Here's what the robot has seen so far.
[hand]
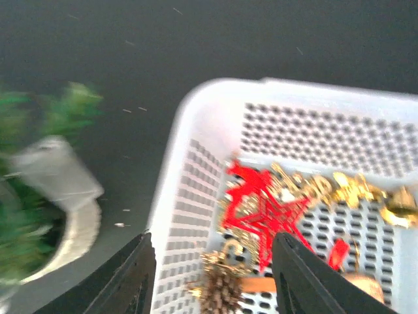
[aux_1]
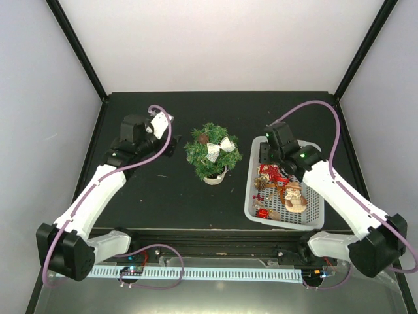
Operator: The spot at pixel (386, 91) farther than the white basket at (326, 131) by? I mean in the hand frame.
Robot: 78 mm
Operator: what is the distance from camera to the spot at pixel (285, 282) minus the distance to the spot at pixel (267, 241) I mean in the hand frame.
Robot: -175 mm
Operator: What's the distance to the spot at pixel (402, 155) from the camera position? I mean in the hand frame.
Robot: 226 mm
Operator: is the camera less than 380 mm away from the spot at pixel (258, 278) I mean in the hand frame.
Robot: Yes
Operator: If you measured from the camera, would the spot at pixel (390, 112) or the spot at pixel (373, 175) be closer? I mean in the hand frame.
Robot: The spot at pixel (390, 112)
